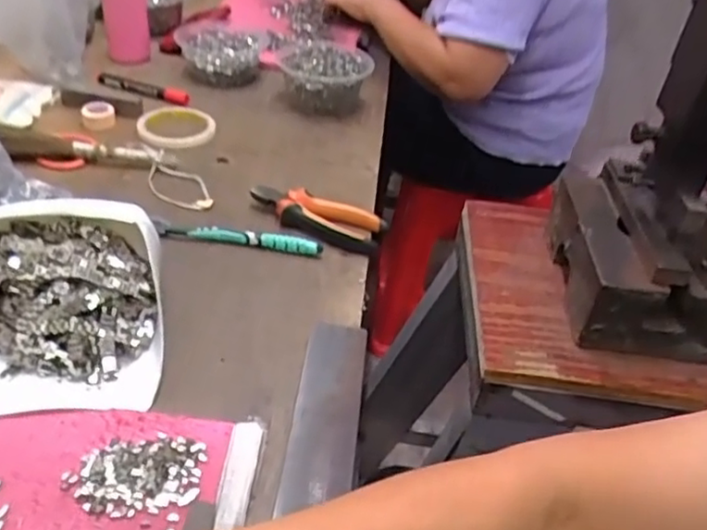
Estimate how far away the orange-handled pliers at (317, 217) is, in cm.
69.9
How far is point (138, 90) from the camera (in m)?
0.91
